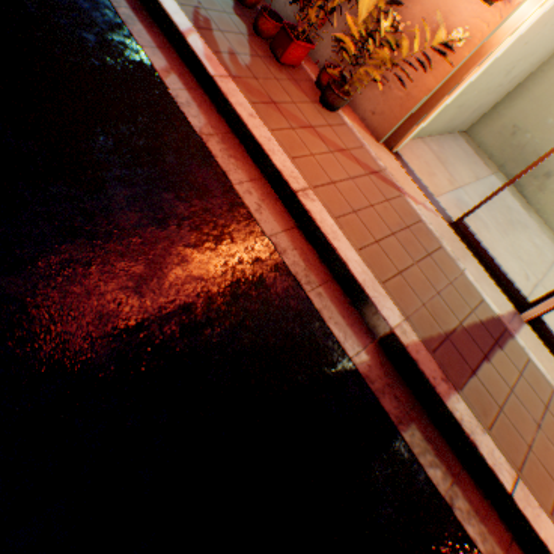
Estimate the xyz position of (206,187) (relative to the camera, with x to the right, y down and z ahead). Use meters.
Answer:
(-0.56, -0.73, 3.80)

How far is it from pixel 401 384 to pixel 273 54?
3754 mm

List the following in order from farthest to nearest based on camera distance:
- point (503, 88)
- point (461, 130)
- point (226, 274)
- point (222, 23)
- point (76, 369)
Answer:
point (461, 130)
point (503, 88)
point (222, 23)
point (226, 274)
point (76, 369)

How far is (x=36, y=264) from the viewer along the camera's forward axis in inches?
106

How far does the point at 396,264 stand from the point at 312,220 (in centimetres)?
94

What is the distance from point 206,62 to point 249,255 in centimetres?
204

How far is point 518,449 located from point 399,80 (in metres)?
3.62

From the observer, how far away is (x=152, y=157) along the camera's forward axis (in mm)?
3621

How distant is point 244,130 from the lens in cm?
423

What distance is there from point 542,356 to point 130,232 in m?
4.30

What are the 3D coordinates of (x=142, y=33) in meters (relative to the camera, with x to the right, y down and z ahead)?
(-1.29, -2.33, 4.35)

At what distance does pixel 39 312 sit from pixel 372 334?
8.11 feet

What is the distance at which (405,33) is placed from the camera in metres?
4.97

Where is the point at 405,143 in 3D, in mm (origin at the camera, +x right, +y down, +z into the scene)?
(1671, -1746, 6052)

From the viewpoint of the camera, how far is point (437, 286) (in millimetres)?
4597

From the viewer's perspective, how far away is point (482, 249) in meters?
5.36

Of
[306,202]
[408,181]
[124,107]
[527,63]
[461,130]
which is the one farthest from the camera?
[461,130]

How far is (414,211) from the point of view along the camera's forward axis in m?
5.17

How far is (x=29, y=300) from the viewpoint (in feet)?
8.45

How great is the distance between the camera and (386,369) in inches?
153

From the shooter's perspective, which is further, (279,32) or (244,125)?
(279,32)

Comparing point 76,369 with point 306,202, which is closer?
point 76,369

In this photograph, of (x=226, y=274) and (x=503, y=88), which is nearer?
(x=226, y=274)
